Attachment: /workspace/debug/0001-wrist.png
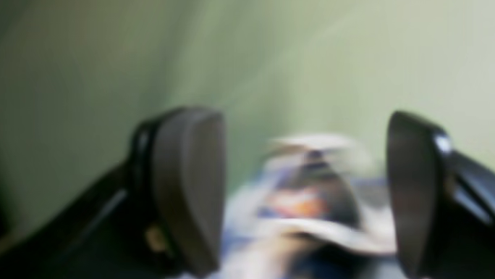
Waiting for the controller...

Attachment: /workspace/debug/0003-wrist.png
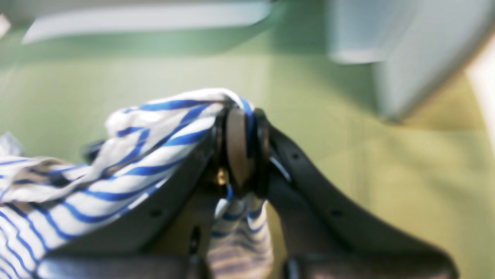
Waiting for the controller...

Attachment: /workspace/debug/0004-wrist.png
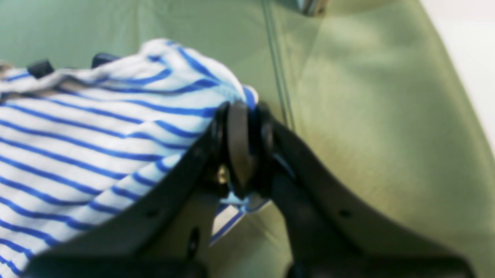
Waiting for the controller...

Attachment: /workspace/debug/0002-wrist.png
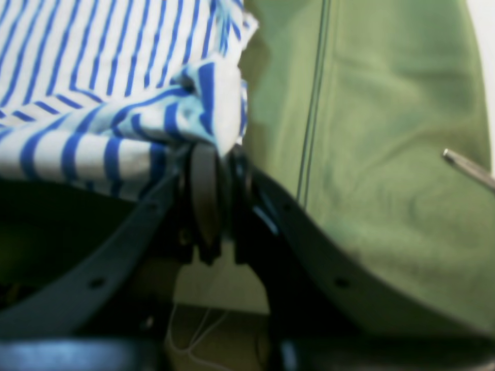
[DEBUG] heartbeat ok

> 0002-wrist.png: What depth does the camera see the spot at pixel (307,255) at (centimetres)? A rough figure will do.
7 cm.
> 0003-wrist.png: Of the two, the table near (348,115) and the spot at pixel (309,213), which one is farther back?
The table near (348,115).
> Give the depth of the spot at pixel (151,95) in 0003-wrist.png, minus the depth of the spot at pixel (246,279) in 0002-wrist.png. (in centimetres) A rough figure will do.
12 cm.
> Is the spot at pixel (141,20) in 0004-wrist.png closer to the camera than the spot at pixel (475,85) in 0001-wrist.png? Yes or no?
Yes.
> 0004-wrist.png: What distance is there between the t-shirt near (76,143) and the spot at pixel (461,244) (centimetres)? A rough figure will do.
32 cm.
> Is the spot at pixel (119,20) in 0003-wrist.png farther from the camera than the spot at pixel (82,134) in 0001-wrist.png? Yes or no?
Yes.
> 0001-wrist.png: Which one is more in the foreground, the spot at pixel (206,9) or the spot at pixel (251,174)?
The spot at pixel (251,174).
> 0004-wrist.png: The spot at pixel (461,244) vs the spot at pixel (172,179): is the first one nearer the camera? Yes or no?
No.
